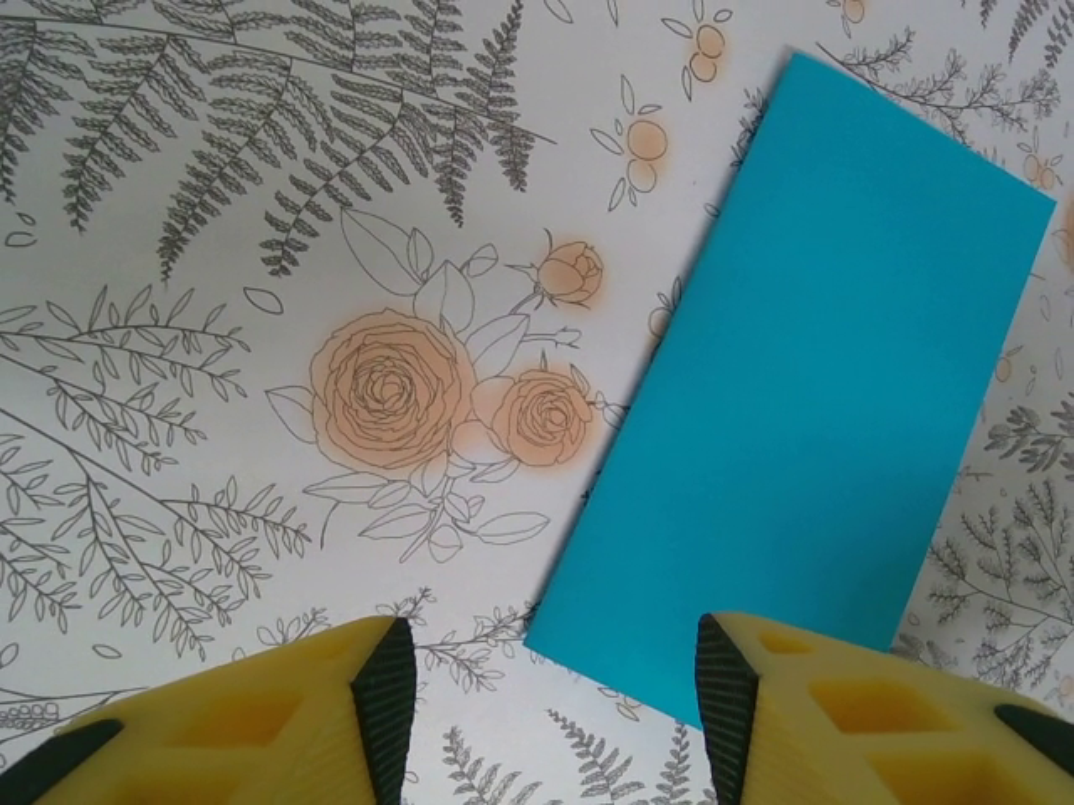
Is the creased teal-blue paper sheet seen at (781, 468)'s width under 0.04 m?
No.

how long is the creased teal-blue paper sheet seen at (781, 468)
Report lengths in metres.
0.191

